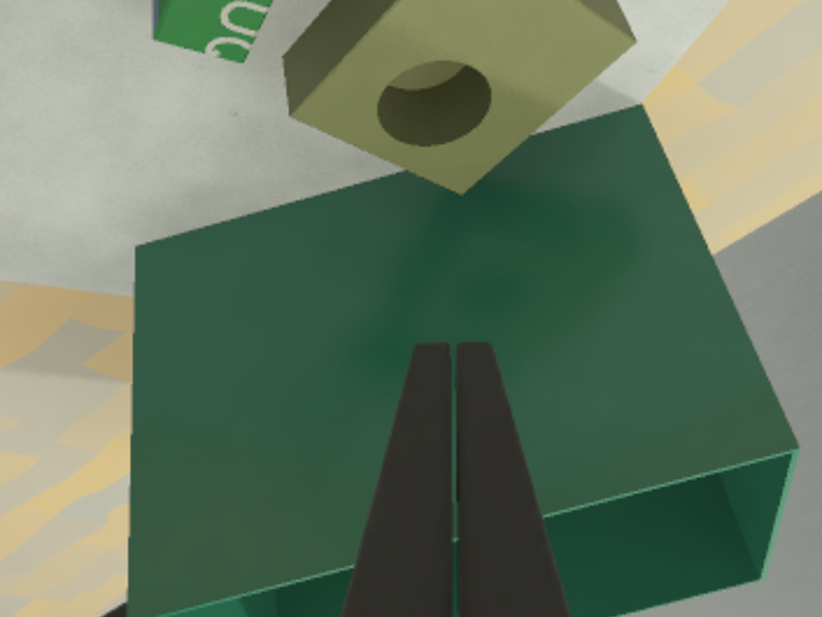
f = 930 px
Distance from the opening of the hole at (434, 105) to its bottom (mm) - 23 mm
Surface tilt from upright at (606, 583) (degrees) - 0°
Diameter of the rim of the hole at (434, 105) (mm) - 30 mm
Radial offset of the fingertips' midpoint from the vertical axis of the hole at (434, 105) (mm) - 46 mm
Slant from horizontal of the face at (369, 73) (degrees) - 0°
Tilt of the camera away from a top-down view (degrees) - 57°
